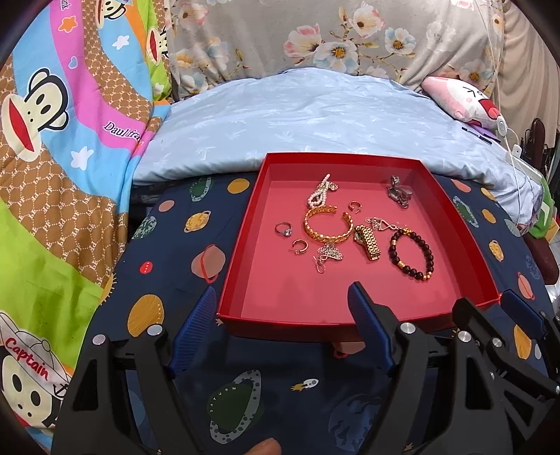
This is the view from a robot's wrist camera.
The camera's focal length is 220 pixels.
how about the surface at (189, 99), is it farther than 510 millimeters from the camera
Yes
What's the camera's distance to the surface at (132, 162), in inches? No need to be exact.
Around 14 inches
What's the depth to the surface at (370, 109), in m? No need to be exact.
Around 0.52 meters
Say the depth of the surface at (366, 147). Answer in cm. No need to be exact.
Around 33 centimeters
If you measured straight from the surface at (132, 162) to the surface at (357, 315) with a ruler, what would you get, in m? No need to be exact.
Around 0.46 meters
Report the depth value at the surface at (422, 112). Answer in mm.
Around 581 millimeters
